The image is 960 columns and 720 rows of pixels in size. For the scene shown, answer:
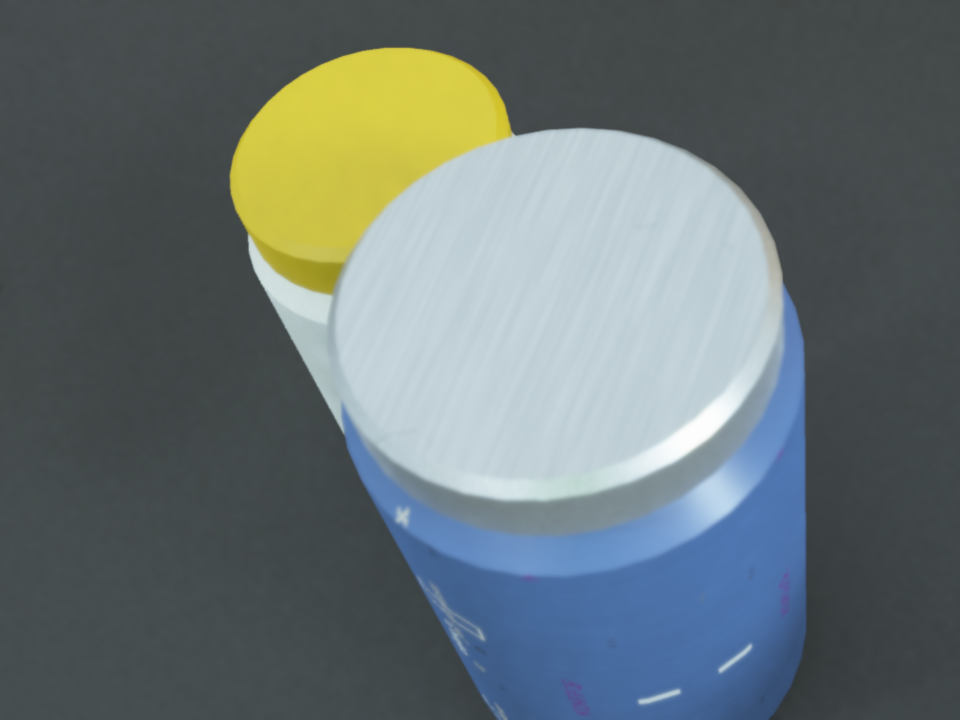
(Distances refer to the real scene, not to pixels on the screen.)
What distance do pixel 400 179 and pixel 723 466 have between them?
9.6cm

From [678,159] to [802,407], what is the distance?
4.4 cm

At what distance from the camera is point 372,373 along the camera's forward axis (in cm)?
19.8

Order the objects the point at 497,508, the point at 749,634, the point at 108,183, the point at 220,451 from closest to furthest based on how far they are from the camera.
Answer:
the point at 497,508
the point at 749,634
the point at 220,451
the point at 108,183

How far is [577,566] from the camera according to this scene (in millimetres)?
195

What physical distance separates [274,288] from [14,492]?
0.419 feet

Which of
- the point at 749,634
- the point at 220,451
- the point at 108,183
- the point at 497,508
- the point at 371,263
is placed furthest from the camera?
the point at 108,183

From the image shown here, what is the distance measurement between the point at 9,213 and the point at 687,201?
0.28 metres

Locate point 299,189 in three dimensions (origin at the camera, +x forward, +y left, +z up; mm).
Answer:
(262, 36, 34)

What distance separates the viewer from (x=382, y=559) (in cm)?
32.3

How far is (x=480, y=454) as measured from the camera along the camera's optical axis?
18.6 centimetres

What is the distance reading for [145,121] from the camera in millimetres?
432

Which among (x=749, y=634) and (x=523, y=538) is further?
(x=749, y=634)

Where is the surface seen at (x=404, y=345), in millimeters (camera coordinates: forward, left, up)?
(200, 11, 2)

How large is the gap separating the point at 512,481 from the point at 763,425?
0.137 feet

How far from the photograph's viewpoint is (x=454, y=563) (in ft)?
0.67

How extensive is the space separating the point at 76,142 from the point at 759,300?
0.30 m

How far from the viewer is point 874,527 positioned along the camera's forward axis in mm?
303

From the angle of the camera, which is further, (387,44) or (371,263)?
(387,44)

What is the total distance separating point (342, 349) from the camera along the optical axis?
7.95 inches

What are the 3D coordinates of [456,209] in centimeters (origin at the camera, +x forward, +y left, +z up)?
(21.3, 0.4, 2.4)

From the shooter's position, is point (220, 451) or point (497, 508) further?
point (220, 451)

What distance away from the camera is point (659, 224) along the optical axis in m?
0.20
